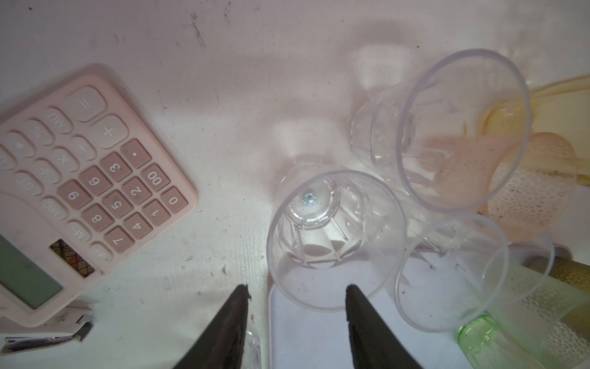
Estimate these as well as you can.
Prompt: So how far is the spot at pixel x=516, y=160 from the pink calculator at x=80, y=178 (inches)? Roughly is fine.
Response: 12 in

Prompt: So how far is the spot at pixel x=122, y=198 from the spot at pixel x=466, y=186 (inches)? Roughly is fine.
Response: 10 in

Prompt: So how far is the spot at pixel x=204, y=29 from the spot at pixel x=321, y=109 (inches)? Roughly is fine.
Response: 4 in

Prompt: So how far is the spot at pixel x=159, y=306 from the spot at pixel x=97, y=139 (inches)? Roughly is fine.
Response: 6 in

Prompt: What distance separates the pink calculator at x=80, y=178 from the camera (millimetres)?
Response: 153 mm

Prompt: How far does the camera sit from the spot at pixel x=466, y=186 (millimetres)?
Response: 138 mm

